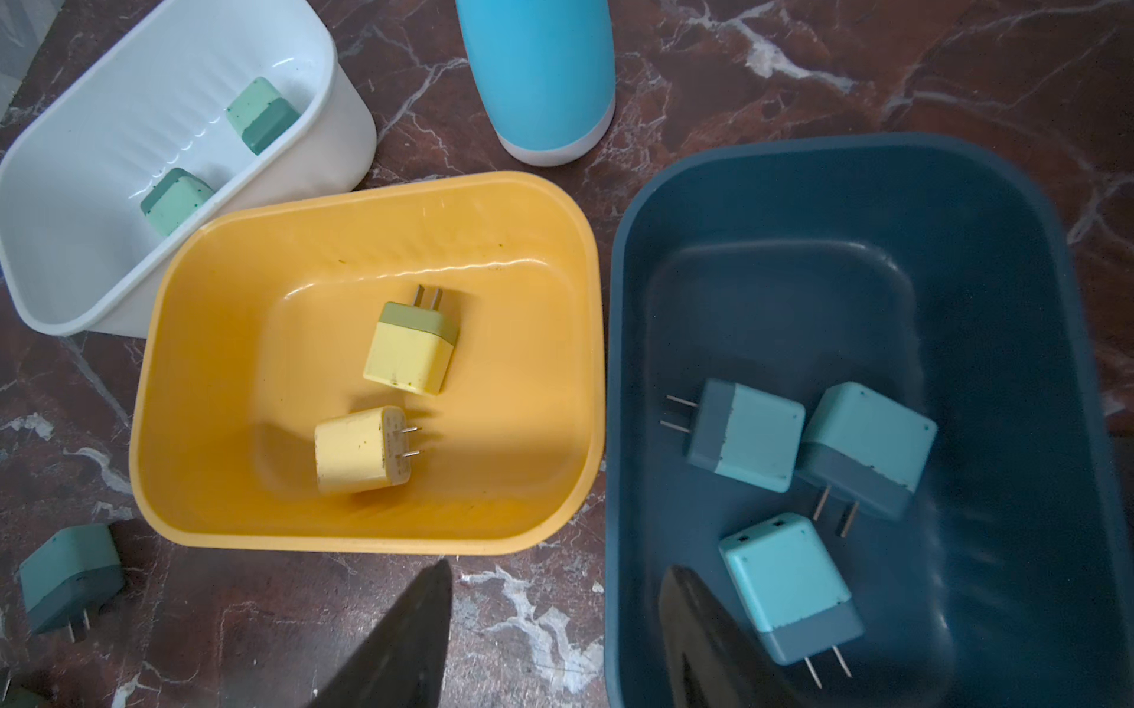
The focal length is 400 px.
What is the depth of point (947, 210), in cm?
17.4
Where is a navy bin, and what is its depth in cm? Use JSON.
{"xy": [868, 259], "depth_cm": 21.1}
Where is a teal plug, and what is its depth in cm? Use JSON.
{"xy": [746, 429], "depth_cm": 18.6}
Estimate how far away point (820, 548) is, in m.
0.173
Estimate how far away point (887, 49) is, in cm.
23.7
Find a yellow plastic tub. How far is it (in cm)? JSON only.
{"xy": [281, 281], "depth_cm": 26.7}
